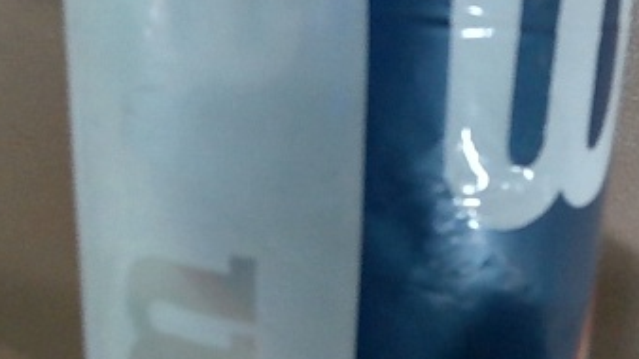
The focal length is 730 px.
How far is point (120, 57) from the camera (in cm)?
8.6
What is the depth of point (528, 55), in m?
0.089
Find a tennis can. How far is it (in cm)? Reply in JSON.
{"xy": [358, 135], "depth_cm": 8.4}
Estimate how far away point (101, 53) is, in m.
0.088
